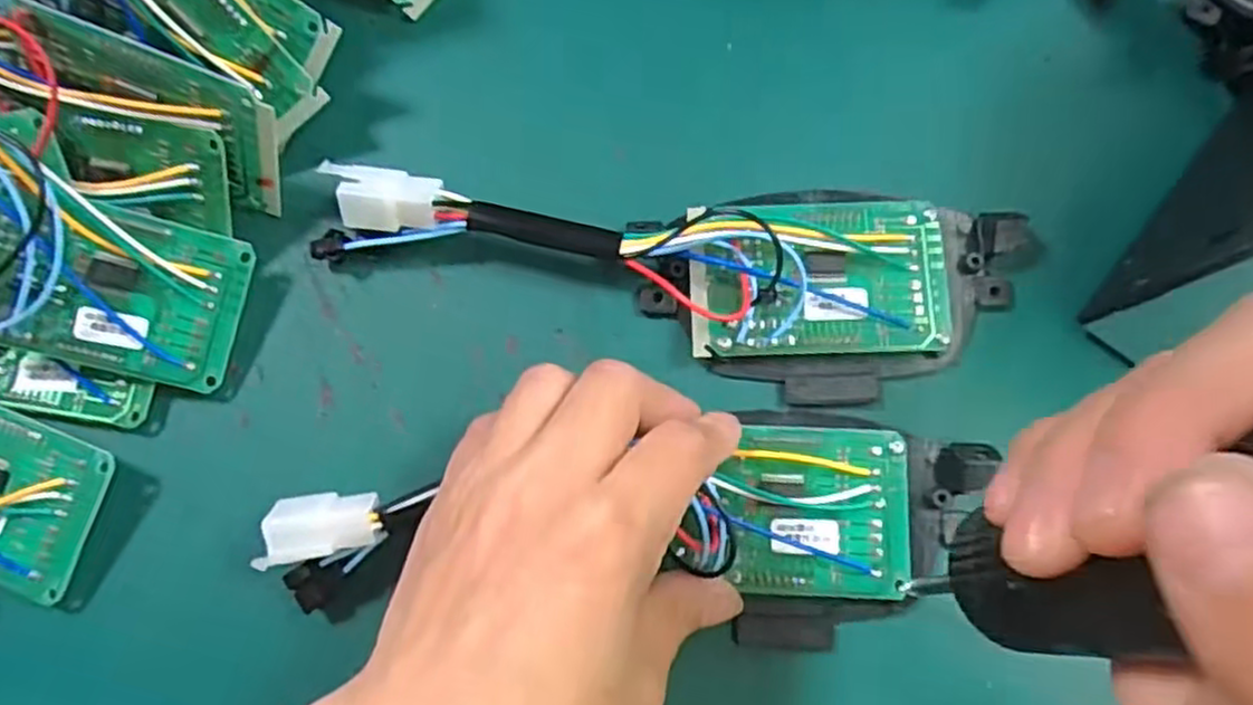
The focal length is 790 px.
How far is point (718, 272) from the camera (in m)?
0.240
